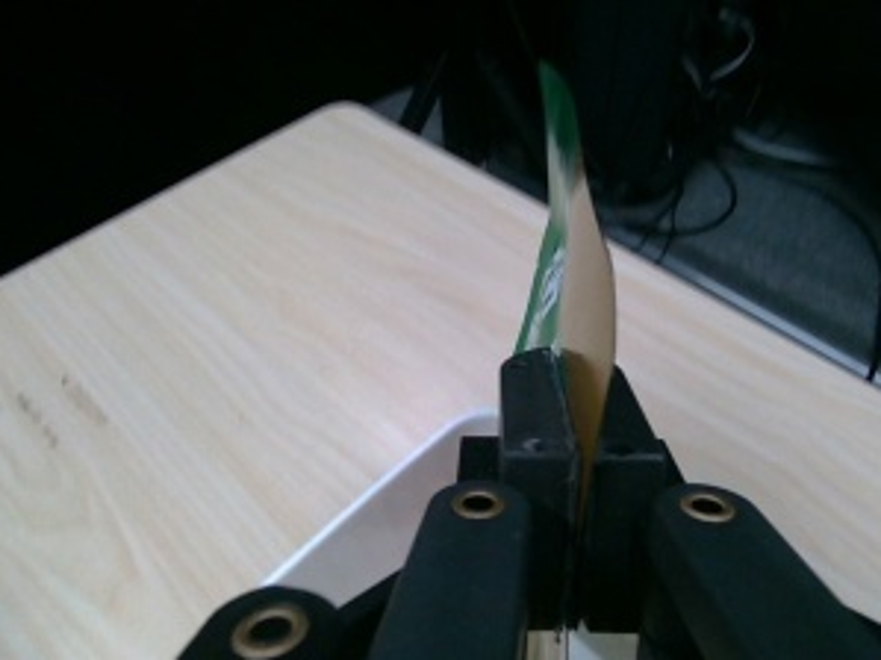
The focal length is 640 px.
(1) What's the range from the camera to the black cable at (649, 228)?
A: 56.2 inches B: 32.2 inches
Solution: A
